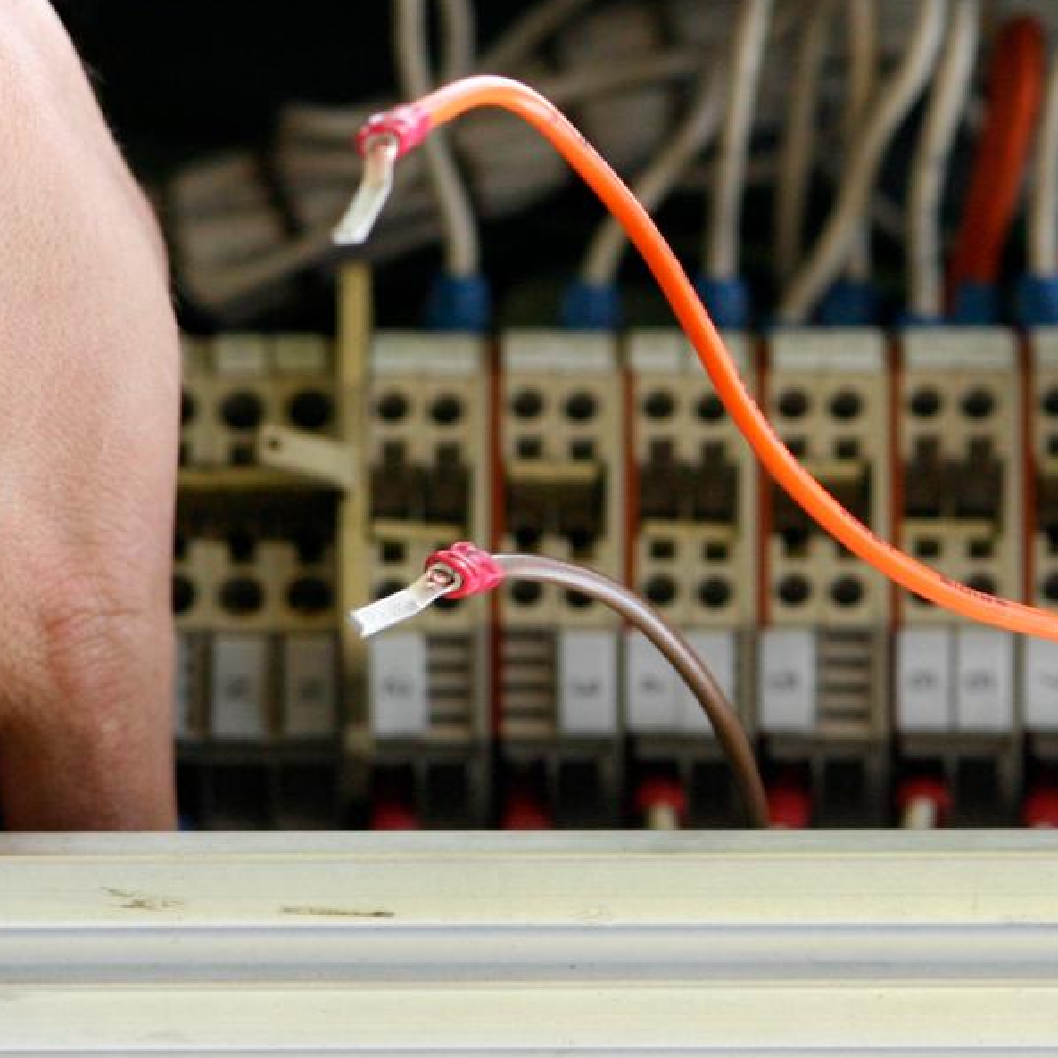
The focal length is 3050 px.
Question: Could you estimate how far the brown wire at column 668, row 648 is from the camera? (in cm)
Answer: 35.6 cm.

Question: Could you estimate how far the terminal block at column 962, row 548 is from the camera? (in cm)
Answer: 42.9 cm.

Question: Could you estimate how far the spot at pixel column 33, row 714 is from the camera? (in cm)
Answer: 35.6 cm.

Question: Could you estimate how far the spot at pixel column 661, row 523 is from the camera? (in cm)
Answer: 43.2 cm.

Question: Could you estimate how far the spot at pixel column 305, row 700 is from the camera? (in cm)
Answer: 43.5 cm.

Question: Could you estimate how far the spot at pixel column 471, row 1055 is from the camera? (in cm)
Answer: 30.1 cm.

